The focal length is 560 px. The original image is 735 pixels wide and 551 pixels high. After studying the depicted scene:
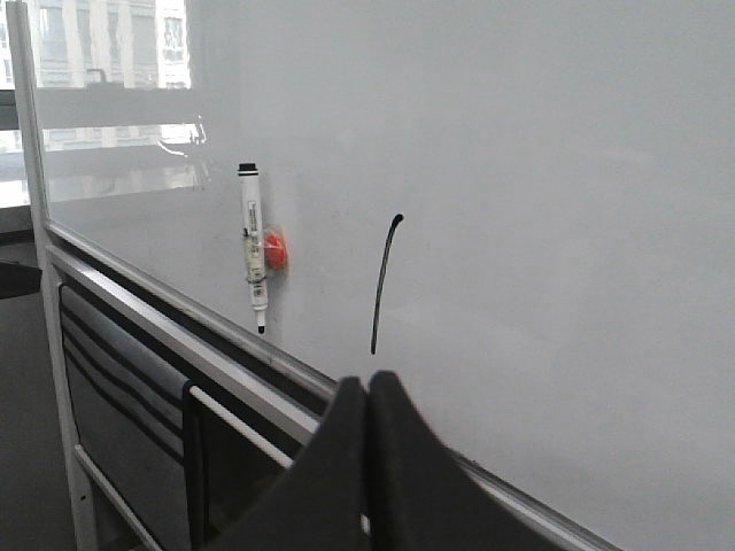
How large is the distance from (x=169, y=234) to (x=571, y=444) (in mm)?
446

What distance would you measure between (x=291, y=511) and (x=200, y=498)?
0.690m

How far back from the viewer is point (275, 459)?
0.519 metres

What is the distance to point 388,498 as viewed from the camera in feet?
0.241

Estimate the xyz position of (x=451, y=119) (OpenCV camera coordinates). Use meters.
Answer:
(0.044, -0.080, 0.312)

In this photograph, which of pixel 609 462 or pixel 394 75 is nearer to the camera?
pixel 609 462

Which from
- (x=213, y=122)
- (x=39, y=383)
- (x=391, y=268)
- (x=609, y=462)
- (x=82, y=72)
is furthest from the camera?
(x=39, y=383)

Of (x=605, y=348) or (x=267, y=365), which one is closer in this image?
(x=605, y=348)

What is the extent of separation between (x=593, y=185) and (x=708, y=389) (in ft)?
0.336

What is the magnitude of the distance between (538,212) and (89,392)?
2.706ft

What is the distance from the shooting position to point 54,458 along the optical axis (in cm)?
105.2

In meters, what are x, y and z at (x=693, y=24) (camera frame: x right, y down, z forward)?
(0.128, -0.095, 0.226)

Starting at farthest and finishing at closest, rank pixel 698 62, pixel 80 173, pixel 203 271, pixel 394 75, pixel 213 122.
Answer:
pixel 80 173 > pixel 203 271 > pixel 213 122 > pixel 394 75 > pixel 698 62

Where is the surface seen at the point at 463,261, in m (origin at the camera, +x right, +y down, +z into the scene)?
(0.053, -0.001, 0.324)

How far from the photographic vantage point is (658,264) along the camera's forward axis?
251 millimetres

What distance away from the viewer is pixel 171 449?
2.247ft

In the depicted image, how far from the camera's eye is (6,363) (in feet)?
3.125

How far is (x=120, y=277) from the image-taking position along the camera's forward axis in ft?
2.371

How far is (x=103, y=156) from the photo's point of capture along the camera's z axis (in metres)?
0.670

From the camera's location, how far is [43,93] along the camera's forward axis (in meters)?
0.779

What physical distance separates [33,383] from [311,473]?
109.5cm

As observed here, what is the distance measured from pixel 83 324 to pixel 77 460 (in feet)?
1.152

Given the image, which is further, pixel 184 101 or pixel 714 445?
pixel 184 101
